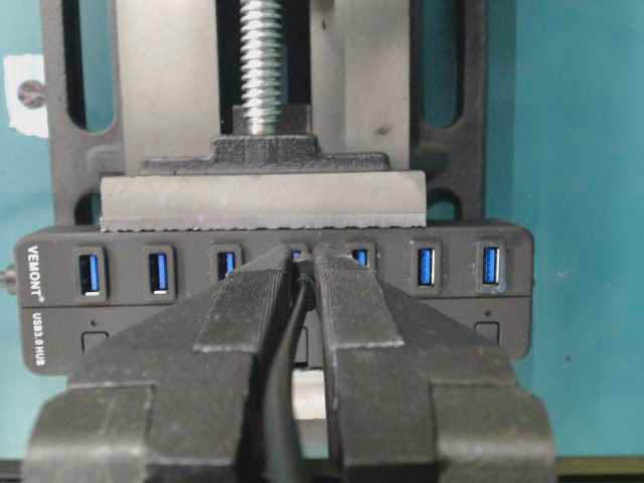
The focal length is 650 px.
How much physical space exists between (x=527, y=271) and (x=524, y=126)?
0.074m

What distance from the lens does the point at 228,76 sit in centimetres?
22.8

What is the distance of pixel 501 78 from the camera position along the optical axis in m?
0.251

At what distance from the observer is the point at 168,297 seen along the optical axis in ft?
0.663

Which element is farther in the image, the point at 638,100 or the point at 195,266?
the point at 638,100

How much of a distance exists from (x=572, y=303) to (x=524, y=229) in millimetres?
75

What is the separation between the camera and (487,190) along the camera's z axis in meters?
0.258

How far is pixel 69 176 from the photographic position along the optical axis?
242 mm

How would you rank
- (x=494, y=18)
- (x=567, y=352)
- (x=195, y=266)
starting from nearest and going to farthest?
(x=195, y=266)
(x=494, y=18)
(x=567, y=352)

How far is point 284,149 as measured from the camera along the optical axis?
0.205m

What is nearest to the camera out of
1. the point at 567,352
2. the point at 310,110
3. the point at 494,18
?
the point at 310,110

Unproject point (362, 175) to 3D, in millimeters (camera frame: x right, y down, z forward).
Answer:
(14, -23, 201)

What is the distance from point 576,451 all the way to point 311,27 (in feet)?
0.665

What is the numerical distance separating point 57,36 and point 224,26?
6.4cm

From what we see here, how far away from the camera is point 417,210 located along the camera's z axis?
204 millimetres

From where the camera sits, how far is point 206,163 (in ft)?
0.670

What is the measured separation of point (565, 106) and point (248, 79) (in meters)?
0.127

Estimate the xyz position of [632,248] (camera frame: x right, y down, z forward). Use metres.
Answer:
(0.127, -0.001, 0.263)

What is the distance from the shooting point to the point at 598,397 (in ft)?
0.894

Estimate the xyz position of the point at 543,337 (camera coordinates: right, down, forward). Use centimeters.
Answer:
(9.3, 3.6, 26.8)

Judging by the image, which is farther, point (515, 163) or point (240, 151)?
point (515, 163)

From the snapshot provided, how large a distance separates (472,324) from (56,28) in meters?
0.180
